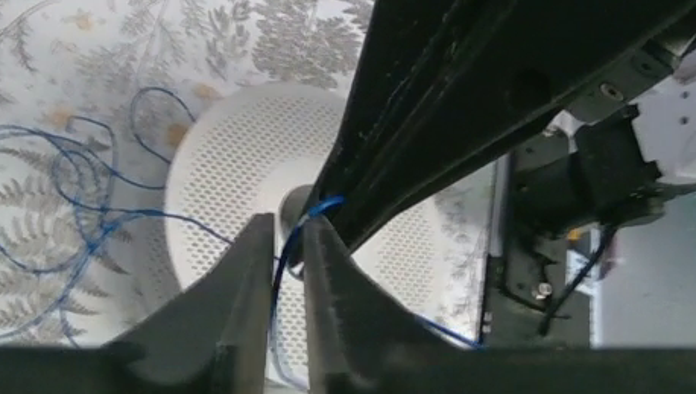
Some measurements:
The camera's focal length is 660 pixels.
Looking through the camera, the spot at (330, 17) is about 57.7cm away.
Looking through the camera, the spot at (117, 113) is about 43.8cm away.
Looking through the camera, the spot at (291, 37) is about 54.5cm away.
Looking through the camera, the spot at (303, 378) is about 37.9cm away.
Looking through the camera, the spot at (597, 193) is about 52.6cm away.
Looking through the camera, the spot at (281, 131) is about 42.6cm away.
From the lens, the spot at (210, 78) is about 48.8cm away.
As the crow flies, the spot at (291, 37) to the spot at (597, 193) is 27.7cm.
